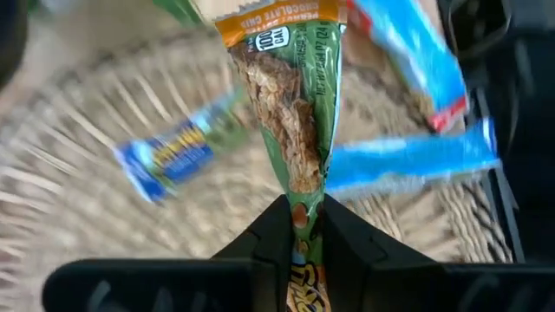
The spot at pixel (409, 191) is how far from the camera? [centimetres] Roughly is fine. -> The camera is separated from the spot at pixel (409, 191) by 21 centimetres.
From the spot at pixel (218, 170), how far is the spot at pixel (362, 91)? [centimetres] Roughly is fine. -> From the spot at pixel (218, 170) to the spot at pixel (362, 91) it is 12 centimetres.
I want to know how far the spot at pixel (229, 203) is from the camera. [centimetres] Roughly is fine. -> The z-distance from the camera to the spot at pixel (229, 203) is 20 centimetres.
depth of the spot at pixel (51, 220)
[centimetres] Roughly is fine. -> In this image, the depth of the spot at pixel (51, 220) is roughly 19 centimetres.
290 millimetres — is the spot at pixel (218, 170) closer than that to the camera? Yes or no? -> yes
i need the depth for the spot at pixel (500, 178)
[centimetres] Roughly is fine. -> The spot at pixel (500, 178) has a depth from the camera of 21 centimetres.
